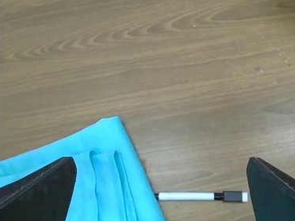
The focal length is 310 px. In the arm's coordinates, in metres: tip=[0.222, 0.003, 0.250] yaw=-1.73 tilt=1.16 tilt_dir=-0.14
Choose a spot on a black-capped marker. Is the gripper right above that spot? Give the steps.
Black-capped marker: at (202, 197)
Where the gripper would land: (176, 194)
Error right in the image ≈ 0.032 m
Error up in the image ≈ -0.003 m
Image right, in the arm's axes = (cos(yaw), sin(yaw)) = (cos(-1.73), sin(-1.73)) = (-0.159, -0.987)
Image up, in the arm's axes = (-sin(yaw), cos(yaw)) = (0.987, -0.159)
Move = error right * image right + error up * image up = 0.032 * (-0.159, -0.987) + (-0.003) * (0.987, -0.159) = (-0.008, -0.031) m
Goal = tip + move = (0.222, 0.003) + (-0.008, -0.031) = (0.214, -0.028) m
Length of the move = sqrt((-0.008)^2 + (-0.031)^2) = 0.032 m
Lined up (within 0.02 m)? 0.032 >= 0.02, so no
